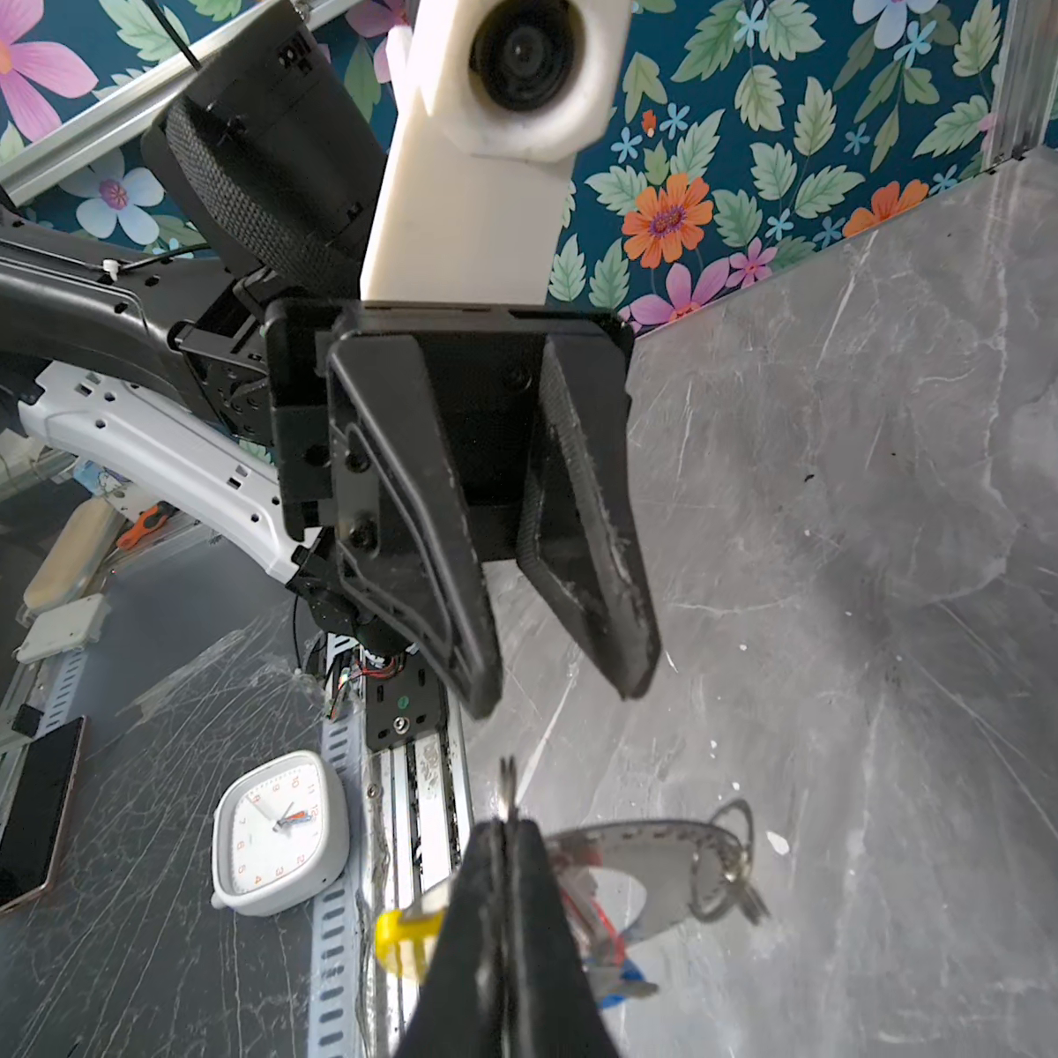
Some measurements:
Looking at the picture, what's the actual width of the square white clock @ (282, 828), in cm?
~10.4 centimetres.
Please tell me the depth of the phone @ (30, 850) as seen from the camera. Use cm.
~55.0 centimetres.
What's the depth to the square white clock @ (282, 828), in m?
~0.436 metres.
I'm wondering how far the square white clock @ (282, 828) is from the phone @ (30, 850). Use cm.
~31.0 centimetres.
